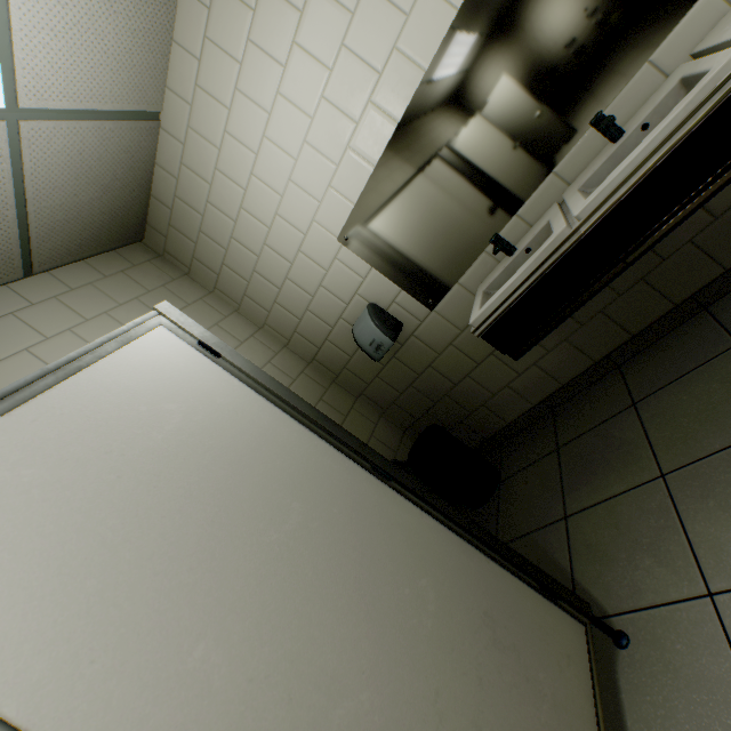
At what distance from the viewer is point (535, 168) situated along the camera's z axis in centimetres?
188

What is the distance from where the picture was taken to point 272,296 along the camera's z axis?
2873mm

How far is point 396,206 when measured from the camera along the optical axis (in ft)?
7.23

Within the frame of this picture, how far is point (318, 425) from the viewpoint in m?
1.20

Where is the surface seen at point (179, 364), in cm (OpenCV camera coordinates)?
(-55, 0, 109)

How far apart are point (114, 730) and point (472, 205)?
7.66ft

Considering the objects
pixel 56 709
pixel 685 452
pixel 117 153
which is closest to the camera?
pixel 56 709

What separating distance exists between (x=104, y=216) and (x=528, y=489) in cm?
333

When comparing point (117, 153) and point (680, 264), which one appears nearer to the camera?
point (680, 264)

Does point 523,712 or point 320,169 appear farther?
point 320,169

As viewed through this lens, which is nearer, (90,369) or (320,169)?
(90,369)

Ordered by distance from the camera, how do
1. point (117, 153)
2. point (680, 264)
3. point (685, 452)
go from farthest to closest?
point (117, 153) → point (680, 264) → point (685, 452)

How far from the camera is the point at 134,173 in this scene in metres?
2.49

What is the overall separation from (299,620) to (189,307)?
2540 mm

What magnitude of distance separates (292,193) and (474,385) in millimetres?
1823

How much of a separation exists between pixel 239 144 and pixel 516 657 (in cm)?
286

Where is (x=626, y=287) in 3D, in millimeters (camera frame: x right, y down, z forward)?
(1449, -434, 2029)

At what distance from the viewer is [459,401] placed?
9.21 ft

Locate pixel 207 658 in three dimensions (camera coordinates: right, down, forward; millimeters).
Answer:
(-308, 571, 712)

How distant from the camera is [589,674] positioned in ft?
3.69

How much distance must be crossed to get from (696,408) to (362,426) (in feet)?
6.61

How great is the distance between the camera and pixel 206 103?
7.41 feet

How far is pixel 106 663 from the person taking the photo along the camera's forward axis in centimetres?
64
